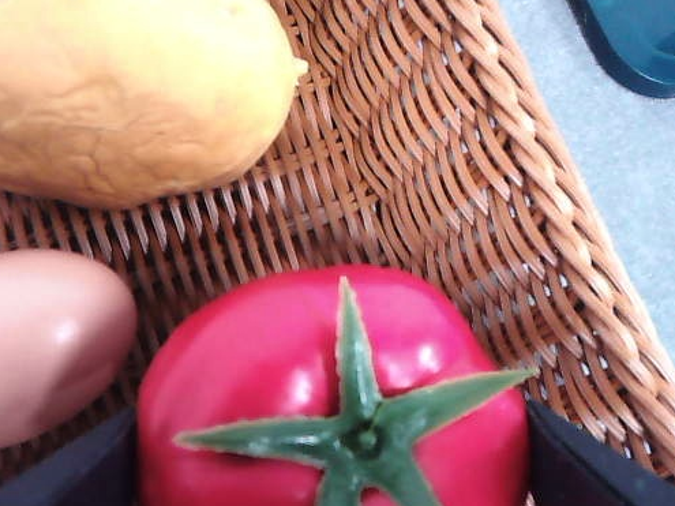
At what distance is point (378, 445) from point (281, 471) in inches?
0.62

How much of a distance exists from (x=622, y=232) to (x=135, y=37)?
0.164 m

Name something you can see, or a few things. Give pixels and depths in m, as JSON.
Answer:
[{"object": "tomato", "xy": [332, 443], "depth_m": 0.096}, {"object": "orange-yellow fruit", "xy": [93, 68], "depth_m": 0.134}]

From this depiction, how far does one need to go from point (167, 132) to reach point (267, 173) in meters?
0.053

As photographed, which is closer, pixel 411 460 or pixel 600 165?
pixel 411 460

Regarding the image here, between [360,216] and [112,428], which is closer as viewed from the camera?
[112,428]

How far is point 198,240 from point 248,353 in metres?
0.088

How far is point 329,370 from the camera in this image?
103 millimetres

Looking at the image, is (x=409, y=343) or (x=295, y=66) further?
(x=295, y=66)

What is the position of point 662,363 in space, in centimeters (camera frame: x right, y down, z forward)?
(7.0, 2.4, 13.5)

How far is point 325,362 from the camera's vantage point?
0.103 metres

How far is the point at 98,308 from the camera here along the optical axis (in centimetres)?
14.6

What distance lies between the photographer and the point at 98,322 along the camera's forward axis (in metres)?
0.146

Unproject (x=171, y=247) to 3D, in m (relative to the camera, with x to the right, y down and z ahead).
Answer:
(-0.049, -0.002, 0.184)

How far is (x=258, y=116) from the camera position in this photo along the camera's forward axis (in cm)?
15.4

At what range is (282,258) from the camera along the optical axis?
0.620 feet

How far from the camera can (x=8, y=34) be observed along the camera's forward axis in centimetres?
13.2

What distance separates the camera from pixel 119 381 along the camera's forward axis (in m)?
0.172
